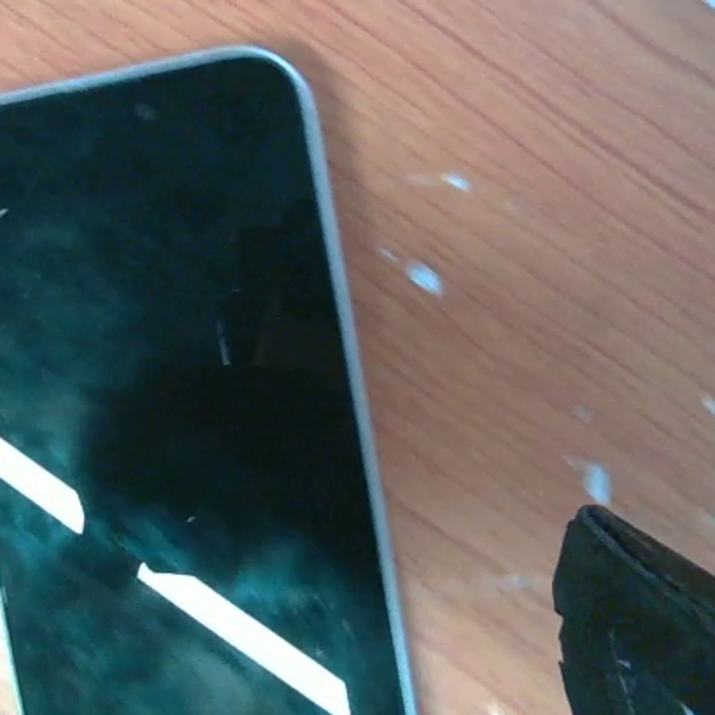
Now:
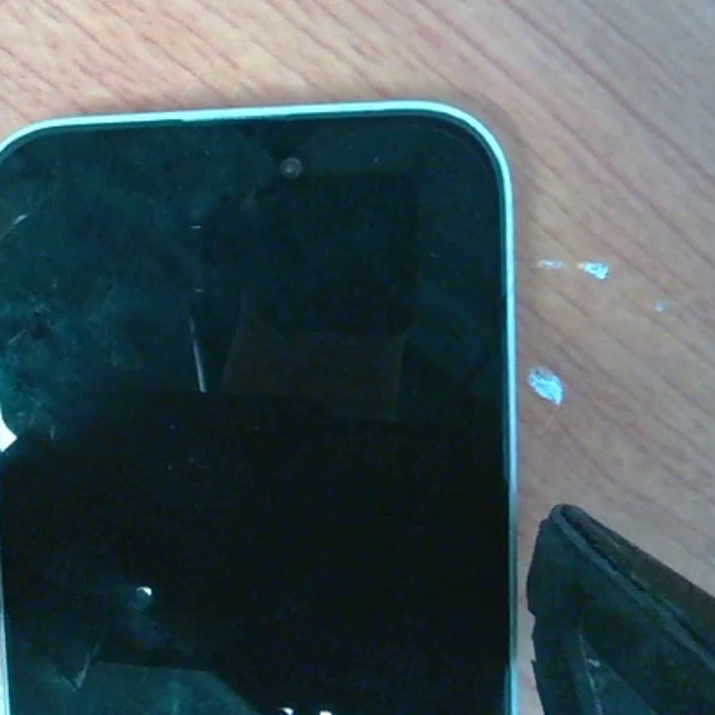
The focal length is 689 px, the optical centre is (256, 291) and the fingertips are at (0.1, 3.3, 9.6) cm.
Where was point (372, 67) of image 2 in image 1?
[262, 37]
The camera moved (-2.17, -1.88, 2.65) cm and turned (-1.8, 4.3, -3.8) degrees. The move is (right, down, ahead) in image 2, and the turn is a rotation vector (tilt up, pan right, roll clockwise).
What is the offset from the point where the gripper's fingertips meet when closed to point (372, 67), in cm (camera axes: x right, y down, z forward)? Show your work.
In image 1: (262, 37)
Lens distortion: small
With the camera's turn undone = (262, 37) rotated by (1.8, -4.3, 3.8) degrees = (228, 11)
Shift in x = 228 - 372 = -144 px
Pixels from centre = 228 - 256 = -28 px
Depth = (focal length * move right - pixels from centre * move ahead) / shift = (689 * (-2.17) - (-28) * 2.65) / (-144) = (-1495.13 - (-74.2)) / (-144) = -1420.93 / (-144) = 9.9 cm
Right of the camera = (x - centre x) * depth / focal length = (372 - 256) * 9.9 / 689 = 1.7 cm
Down from the camera = (y - centre y) * depth / focal length = (67 - 291) * 9.9 / 689 = -3.2 cm
From the fingertips = (right, down, depth) - fingertips = (1.7, -3.2, 9.9) - (0.1, 3.3, 9.6) = (1.6, -6.5, 0.3) cm
Is that point where the fingertips would close? no
